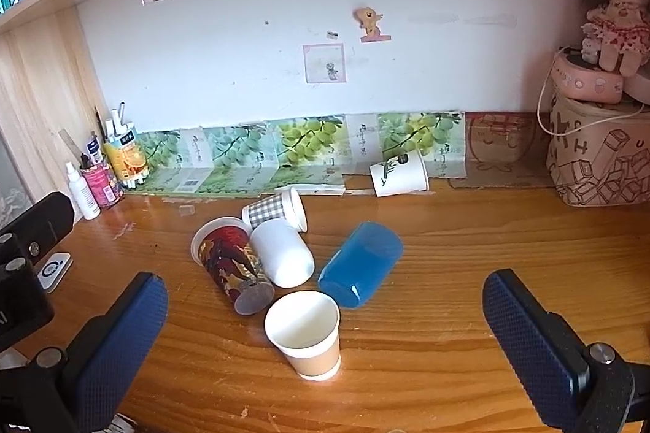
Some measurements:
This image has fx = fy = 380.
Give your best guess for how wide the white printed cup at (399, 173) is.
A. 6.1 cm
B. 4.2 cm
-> A.
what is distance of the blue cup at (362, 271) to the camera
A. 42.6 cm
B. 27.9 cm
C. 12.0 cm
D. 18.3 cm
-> A.
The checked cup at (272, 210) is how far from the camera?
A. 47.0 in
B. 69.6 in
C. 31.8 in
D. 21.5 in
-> D.
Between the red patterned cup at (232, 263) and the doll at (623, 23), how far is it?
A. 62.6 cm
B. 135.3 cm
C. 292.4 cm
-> A.
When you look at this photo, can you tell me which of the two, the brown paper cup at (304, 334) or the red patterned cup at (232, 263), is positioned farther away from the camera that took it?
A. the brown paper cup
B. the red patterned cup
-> B.
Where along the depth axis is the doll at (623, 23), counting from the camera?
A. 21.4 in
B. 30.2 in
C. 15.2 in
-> C.
